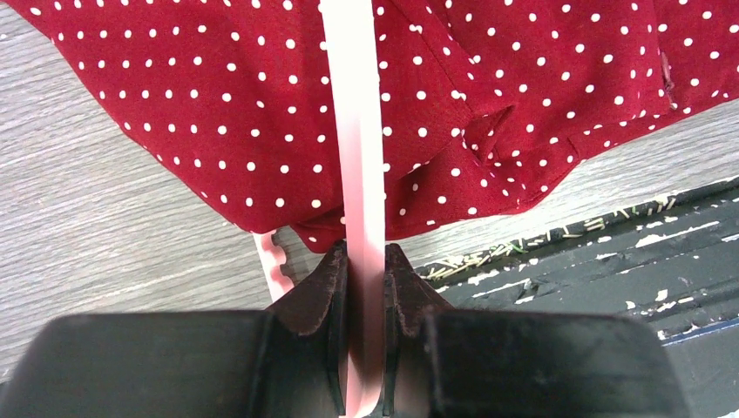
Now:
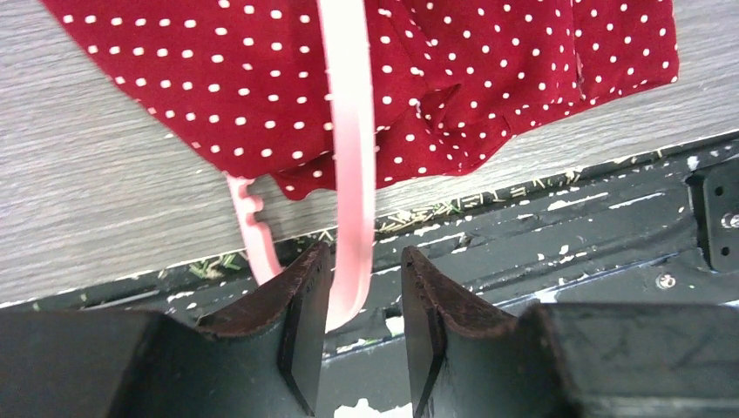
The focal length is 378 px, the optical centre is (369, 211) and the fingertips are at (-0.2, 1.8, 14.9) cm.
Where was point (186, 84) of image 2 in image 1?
[193, 128]
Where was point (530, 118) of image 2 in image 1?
[603, 139]
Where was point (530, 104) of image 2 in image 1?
[602, 122]
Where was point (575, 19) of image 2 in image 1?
[658, 11]
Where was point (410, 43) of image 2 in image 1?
[448, 63]
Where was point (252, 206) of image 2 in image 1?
[273, 260]
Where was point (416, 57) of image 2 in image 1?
[457, 78]
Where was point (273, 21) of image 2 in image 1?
[287, 51]
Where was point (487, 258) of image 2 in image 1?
[560, 308]
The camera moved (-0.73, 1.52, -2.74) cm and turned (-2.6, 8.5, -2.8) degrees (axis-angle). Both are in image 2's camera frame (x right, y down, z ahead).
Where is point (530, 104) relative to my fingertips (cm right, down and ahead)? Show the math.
In image 1: (602, 122)
Lens distortion: small
With the camera's turn undone = (602, 122) rotated by (2.6, -8.5, 2.8) degrees = (537, 121)
Shift in y = 121 - 104 = 17 px
Pixels from centre = 121 - 211 = -90 px
Depth = (focal length · move down - pixels from centre · move ahead) / shift = (378 · 1.52 - (-90) · (-2.74)) / 17 = (574.56 - 246.6) / 17 = 327.96 / 17 = 19.3 cm
Right of the camera = (x - centre x) · depth / focal length = (530 - 369) · 19.3 / 378 = 8.2 cm
Down from the camera = (y - centre y) · depth / focal length = (104 - 211) · 19.3 / 378 = -5.5 cm
Offset = (right, down, depth) - fingertips = (8.2, -5.5, 19.3) - (-0.2, 1.8, 14.9) = (8.4, -7.3, 4.4) cm
Would the fingertips close on that exact spot? no
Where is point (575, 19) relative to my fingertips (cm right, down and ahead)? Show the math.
In image 1: (658, 11)
Lens distortion: small
With the camera's turn undone = (658, 11) rotated by (2.6, -8.5, 2.8) degrees = (592, 21)
Shift in x = 592 - 575 = 17 px
Pixels from centre = 592 - 369 = 223 px
Depth = (focal length · move right - pixels from centre · move ahead) / shift = (378 · (-0.73) - 223 · (-2.74)) / 17 = (-275.94 - (-611.02)) / 17 = 335.08 / 17 = 19.7 cm
Right of the camera ≈ 10.9 cm
Down from the camera ≈ -10.2 cm
Offset = (right, down, depth) - fingertips = (10.9, -10.2, 19.7) - (-0.2, 1.8, 14.9) = (11.1, -12.0, 4.8) cm
Would the fingertips close on that exact spot? no
